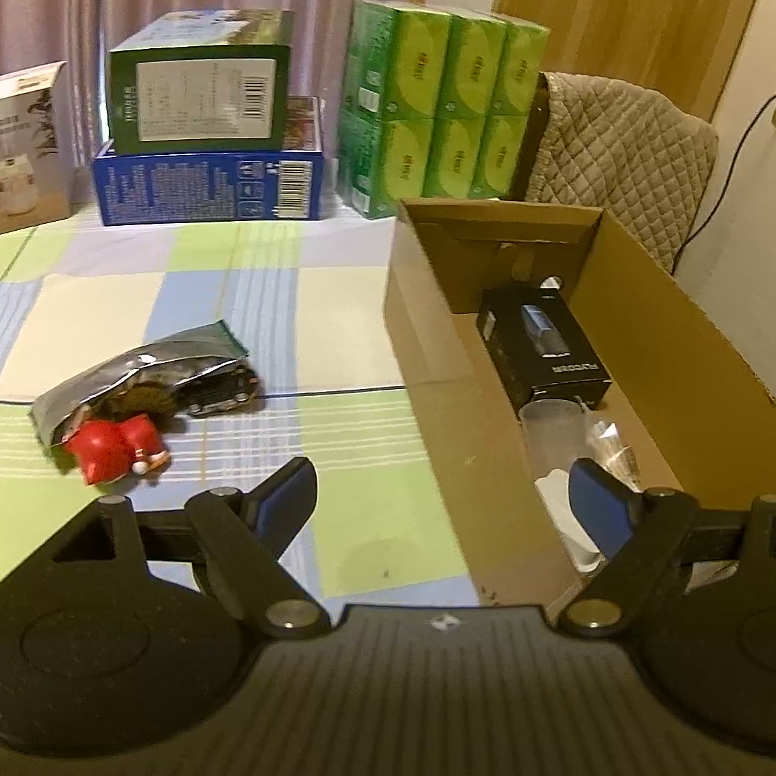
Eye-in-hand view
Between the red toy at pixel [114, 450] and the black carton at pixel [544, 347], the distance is 13.9 inches.
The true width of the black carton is 3.4 inches.
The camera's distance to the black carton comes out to 17.5 inches.
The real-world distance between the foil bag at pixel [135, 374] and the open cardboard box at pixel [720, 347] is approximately 17.4 inches.
